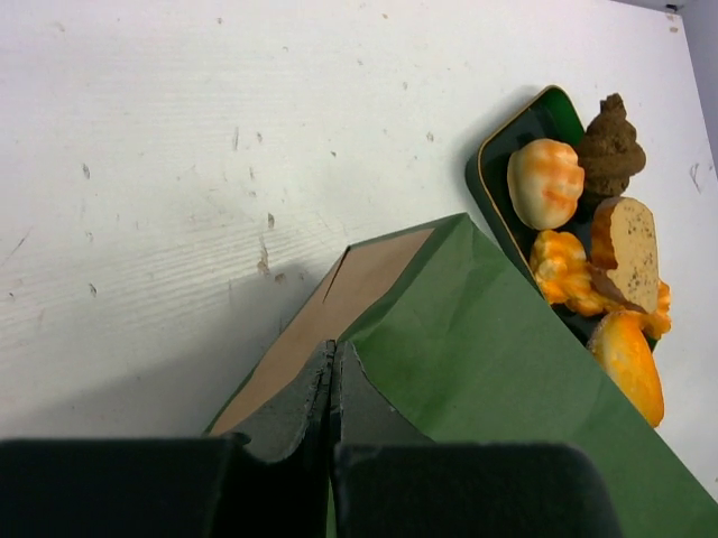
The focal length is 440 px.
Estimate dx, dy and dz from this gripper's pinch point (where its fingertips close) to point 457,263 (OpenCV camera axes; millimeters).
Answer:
(43, -28, 22)

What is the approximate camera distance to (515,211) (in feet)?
1.326

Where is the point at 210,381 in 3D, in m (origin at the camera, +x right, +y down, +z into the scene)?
(-0.089, 0.062, 0.248)

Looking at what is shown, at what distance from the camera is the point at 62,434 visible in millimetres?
208

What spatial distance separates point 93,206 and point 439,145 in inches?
10.23

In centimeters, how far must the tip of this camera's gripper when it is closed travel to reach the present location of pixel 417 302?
3.3

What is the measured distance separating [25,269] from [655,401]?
0.501 meters

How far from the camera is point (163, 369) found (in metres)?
0.235

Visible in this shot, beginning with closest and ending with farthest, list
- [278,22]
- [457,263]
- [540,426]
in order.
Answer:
[457,263], [540,426], [278,22]

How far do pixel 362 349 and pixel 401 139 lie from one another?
238 mm

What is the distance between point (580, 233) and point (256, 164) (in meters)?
0.363

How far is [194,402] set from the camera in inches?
9.54

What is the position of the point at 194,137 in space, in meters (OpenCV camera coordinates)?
(-0.102, -0.080, 0.258)

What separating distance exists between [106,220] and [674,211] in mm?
700

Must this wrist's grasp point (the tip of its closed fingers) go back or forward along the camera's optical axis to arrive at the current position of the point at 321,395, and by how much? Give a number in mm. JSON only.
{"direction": "back", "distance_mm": 52}

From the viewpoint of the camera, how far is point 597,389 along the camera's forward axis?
0.210m

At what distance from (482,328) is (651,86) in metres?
0.636

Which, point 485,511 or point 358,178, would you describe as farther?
point 358,178

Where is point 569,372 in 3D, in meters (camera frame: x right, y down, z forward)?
(0.095, 0.047, 0.203)

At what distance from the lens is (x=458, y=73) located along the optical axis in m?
0.393

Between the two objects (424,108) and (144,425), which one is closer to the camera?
(144,425)

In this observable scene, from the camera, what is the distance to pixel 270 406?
0.291 feet

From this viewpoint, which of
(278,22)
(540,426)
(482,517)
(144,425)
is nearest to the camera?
(482,517)

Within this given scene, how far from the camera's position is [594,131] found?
1.411 ft

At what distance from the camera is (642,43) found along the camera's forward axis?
615 millimetres

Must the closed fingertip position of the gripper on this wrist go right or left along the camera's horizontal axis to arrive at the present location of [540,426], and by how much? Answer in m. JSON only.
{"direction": "right", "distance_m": 0.086}

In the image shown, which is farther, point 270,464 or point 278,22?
point 278,22
